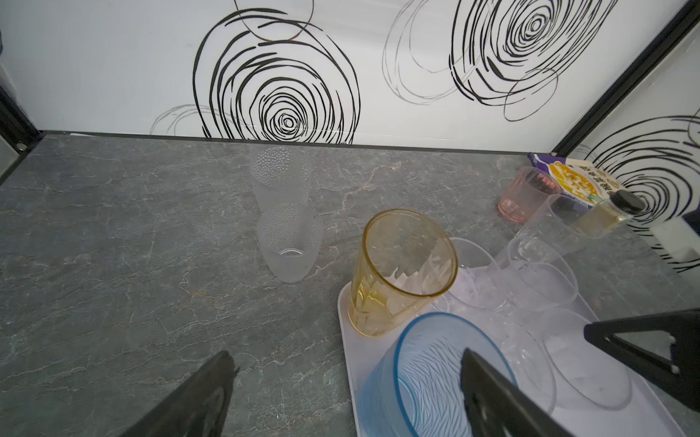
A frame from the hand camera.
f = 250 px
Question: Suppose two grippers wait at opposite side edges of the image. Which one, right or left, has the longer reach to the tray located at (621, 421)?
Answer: left

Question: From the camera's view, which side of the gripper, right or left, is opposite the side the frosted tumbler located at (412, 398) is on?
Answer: left

